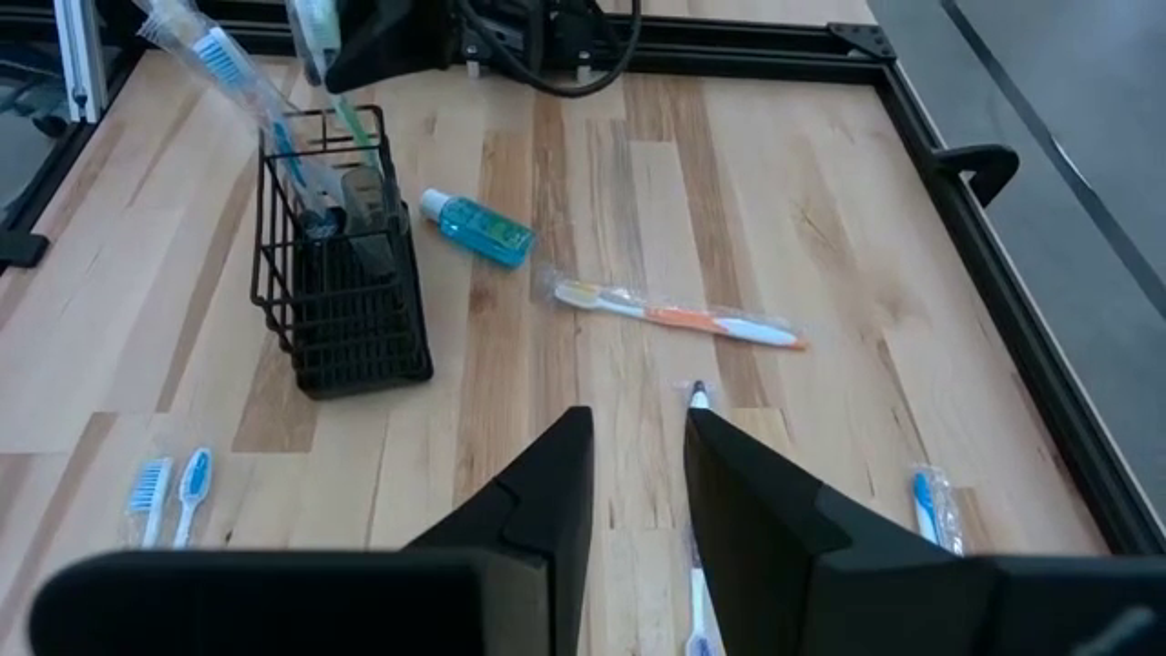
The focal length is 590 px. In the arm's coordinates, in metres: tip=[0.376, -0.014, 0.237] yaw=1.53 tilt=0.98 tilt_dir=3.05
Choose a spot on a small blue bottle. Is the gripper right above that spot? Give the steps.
Small blue bottle: at (476, 226)
Spot straight below the gripper: (564, 638)
Gap right in the picture ≈ -0.073 m
Gap up in the picture ≈ 0.270 m
Picture right, in the arm's axes = (cos(yaw), sin(yaw)) = (cos(1.53), sin(1.53)) = (0.041, 0.999)
Picture up, in the arm's axes = (-sin(yaw), cos(yaw)) = (-0.999, 0.041)
Move = gap right × picture right + gap up × picture up = -0.073 × (0.041, 0.999) + 0.270 × (-0.999, 0.041) = (-0.273, -0.062) m
Goal = tip + move = (0.376, -0.014) + (-0.273, -0.062) = (0.103, -0.076) m
Distance to move = √((-0.273)² + (-0.062)²) = 0.280 m
Lined up (within 0.02 m)? 0.280 ≥ 0.02, so no
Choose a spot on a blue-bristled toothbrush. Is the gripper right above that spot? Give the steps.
Blue-bristled toothbrush: at (195, 476)
Spot straight below the gripper: (564, 638)
Gap right in the picture ≈ -0.209 m
Gap up in the picture ≈ 0.076 m
Picture right, in the arm's axes = (cos(yaw), sin(yaw)) = (cos(1.53), sin(1.53)) = (0.041, 0.999)
Picture up, in the arm's axes = (-sin(yaw), cos(yaw)) = (-0.999, 0.041)
Move = gap right × picture right + gap up × picture up = -0.209 × (0.041, 0.999) + 0.076 × (-0.999, 0.041) = (-0.084, -0.206) m
Goal = tip + move = (0.376, -0.014) + (-0.084, -0.206) = (0.292, -0.220) m
Distance to move = √((-0.084)² + (-0.206)²) = 0.222 m
Lined up (within 0.02 m)? 0.222 ≥ 0.02, so no
